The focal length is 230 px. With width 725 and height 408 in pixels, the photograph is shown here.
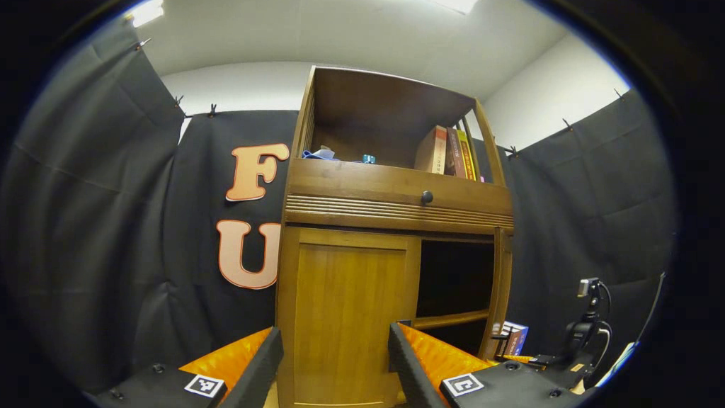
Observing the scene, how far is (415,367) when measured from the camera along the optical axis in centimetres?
8.4

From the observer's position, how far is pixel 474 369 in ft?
0.232

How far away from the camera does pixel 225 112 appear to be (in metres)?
1.005

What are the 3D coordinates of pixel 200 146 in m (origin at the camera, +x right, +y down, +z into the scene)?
(-0.775, -0.350, 0.876)

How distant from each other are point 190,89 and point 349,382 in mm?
2820

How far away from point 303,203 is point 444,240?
0.314m

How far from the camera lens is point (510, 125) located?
1797 mm

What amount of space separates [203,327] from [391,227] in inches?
37.68

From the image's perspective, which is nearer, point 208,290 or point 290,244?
point 290,244

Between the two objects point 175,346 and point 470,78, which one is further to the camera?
point 470,78

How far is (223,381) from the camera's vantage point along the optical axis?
0.174ft

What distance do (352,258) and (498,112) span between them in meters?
2.514

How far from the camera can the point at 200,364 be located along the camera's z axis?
0.198 ft

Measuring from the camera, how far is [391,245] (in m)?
0.436

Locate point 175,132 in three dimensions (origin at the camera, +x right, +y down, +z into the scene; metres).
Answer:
(-0.896, -0.441, 0.790)

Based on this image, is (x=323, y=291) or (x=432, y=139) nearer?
(x=323, y=291)

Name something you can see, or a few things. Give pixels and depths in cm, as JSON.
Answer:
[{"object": "drawer knob", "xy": [426, 197], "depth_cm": 46.5}]

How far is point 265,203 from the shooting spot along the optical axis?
0.889 meters
